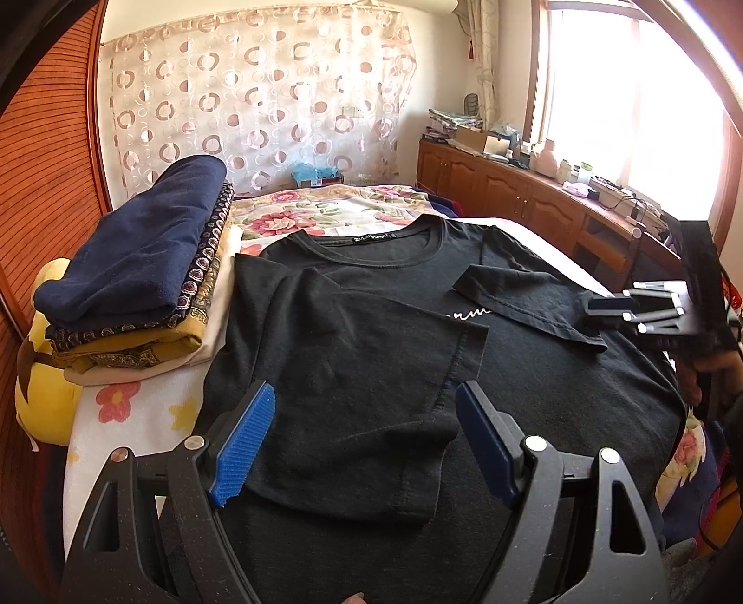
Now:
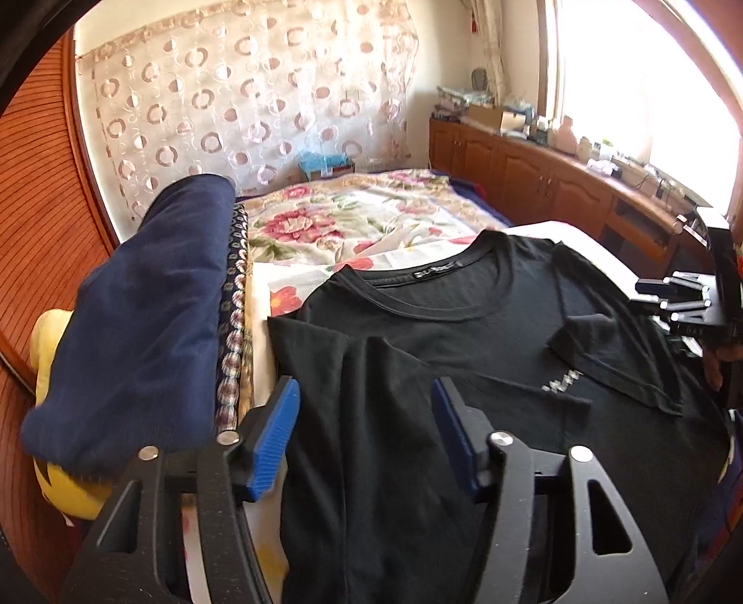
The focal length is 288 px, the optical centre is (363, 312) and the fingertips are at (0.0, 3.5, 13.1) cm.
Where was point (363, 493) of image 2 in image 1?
[272, 358]
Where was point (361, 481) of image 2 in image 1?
[273, 346]
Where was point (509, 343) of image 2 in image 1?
[420, 284]
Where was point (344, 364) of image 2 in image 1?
[282, 281]
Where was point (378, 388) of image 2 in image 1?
[302, 295]
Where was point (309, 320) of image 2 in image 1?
[264, 258]
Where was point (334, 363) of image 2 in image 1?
[274, 278]
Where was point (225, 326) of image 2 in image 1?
[203, 245]
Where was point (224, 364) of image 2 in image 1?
[198, 261]
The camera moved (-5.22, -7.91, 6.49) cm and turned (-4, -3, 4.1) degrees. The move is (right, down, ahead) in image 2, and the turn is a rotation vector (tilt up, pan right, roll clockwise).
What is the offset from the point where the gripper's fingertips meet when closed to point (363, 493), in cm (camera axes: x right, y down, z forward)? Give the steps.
Same point in image 1: (272, 358)
Lens distortion: too large to triangulate
Depth ≈ 13.7 cm
Right of the camera ≈ 0.0 cm
Down from the camera ≈ 10.0 cm
From the fingertips = (right, down, depth) - fingertips = (0.0, 10.0, 13.7) - (0.0, 3.5, 13.1) = (0.0, 6.5, 0.6) cm
Would closing now pinch that exact spot? no
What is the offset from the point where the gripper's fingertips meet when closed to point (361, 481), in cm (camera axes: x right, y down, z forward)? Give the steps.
Same point in image 1: (273, 346)
Lens distortion: too large to triangulate
Depth ≈ 14.1 cm
Right of the camera ≈ -0.1 cm
Down from the camera ≈ 9.4 cm
From the fingertips = (right, down, depth) - fingertips = (-0.1, 9.4, 14.1) - (0.0, 3.5, 13.1) = (-0.1, 5.9, 1.0) cm
Would closing now pinch that exact spot? no
